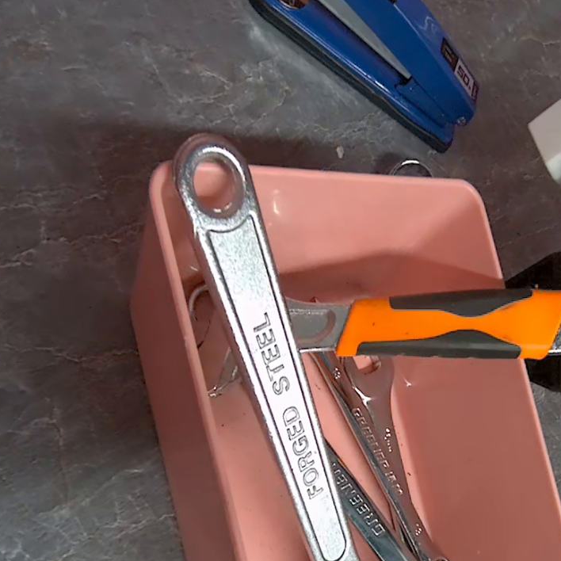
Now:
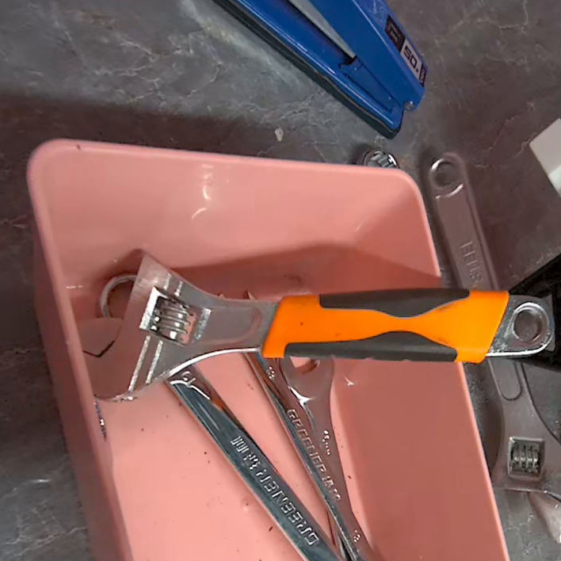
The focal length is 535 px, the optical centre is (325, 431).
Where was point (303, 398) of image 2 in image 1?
[365, 398]
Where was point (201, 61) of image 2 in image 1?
[270, 87]
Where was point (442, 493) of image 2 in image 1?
[503, 486]
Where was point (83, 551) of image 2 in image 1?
[171, 536]
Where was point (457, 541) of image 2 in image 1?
[519, 533]
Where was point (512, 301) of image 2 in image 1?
out of view
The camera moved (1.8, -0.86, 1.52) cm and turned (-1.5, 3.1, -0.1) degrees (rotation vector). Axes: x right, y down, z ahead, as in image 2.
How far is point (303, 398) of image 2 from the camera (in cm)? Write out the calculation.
In image 1: (365, 398)
Lens distortion: small
Without the rotation = (365, 398) rotated by (1.5, -3.1, 0.1) degrees = (336, 384)
Parallax in x = 336 - 303 = 33 px
Pixels from centre = 336 - 325 = 11 px
Depth = (focal length * move right - pixels from centre * move ahead) / parallax = (535 * 1.8 - 11 * 1.52) / 33 = (963 - 16.72) / 33 = 946.28 / 33 = 28.7 cm
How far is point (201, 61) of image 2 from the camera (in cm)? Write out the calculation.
In image 1: (270, 87)
Lens distortion: small, but non-square pixels can throw off triangulation
Depth: about 28.0 cm
